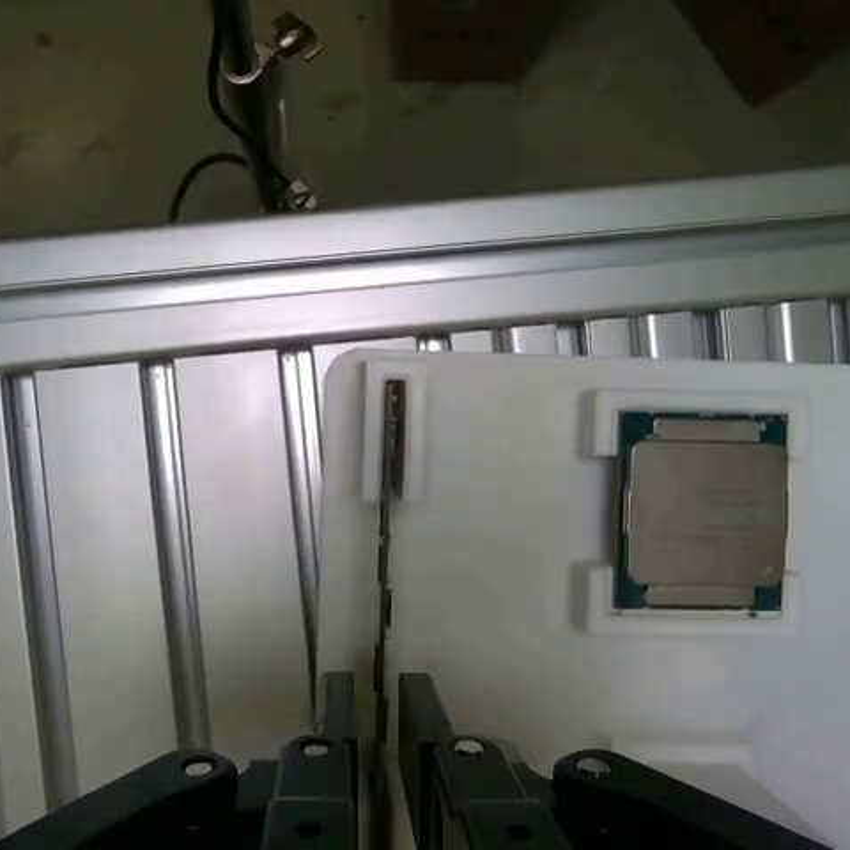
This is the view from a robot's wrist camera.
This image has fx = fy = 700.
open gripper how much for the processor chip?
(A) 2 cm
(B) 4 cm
B
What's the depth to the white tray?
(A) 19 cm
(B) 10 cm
A
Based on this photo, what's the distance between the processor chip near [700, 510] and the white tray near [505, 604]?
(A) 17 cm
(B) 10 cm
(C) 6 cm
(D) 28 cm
C
